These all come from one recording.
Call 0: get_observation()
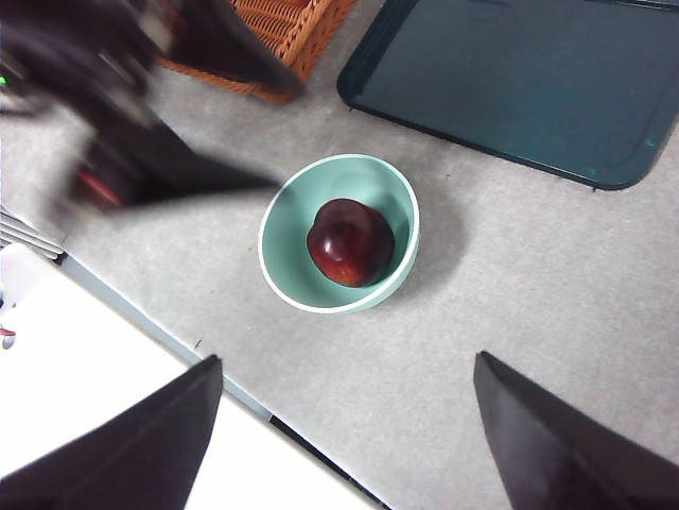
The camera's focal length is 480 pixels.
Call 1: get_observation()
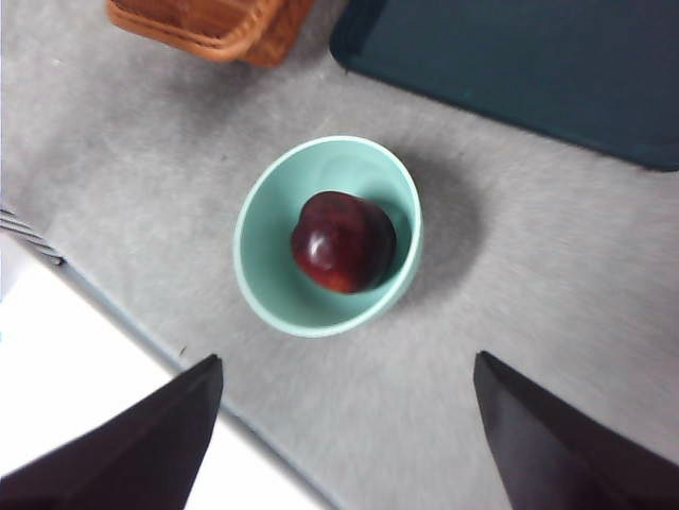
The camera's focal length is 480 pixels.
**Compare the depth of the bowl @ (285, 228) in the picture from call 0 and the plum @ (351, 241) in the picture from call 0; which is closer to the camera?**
the plum

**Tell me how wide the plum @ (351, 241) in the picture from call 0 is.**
0.063 metres

